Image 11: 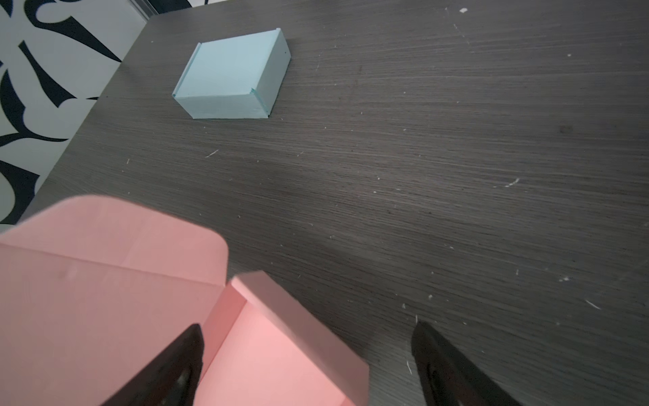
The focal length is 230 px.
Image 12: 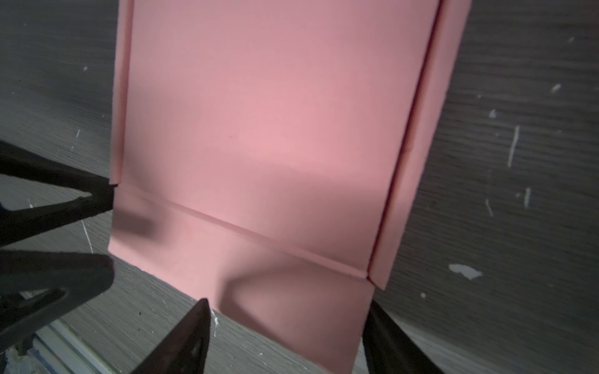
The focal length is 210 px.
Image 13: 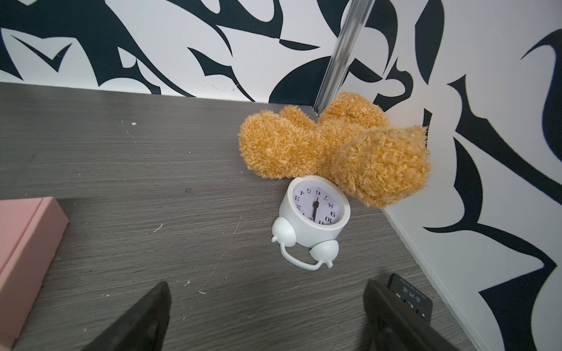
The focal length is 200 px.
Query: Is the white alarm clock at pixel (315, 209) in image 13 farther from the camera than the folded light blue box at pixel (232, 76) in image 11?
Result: no
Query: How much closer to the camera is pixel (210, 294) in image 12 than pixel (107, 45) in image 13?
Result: 27.4 centimeters
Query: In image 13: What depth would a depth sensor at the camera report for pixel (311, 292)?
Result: about 22.5 centimeters
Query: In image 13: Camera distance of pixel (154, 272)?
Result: about 19.9 centimeters
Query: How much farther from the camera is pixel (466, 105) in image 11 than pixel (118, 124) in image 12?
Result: 10.9 centimeters
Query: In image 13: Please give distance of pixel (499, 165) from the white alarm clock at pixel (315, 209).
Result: about 23.0 centimeters
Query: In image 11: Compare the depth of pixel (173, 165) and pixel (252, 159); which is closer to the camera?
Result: pixel (252, 159)
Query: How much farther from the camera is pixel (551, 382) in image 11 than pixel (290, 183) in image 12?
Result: 5.8 centimeters
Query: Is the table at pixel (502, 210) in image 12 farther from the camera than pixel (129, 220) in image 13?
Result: no
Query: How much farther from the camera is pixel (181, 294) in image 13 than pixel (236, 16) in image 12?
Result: 10.5 centimeters
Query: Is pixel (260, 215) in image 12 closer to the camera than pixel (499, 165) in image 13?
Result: yes
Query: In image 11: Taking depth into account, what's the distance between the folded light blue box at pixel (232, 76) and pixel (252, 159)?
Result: about 10.8 centimeters
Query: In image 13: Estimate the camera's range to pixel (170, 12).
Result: about 37.5 centimeters
